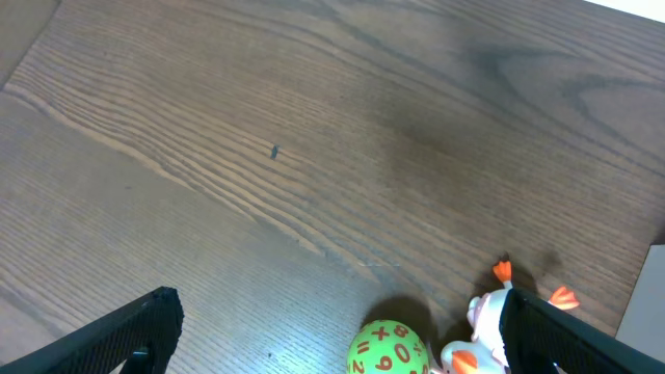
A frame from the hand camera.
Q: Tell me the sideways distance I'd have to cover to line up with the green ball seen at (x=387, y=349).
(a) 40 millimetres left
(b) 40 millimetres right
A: (b) 40 millimetres right
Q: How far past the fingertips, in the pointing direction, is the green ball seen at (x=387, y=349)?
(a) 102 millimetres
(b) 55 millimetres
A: (a) 102 millimetres
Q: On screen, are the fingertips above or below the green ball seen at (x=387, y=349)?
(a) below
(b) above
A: (b) above
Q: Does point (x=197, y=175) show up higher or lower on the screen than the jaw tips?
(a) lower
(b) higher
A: (b) higher
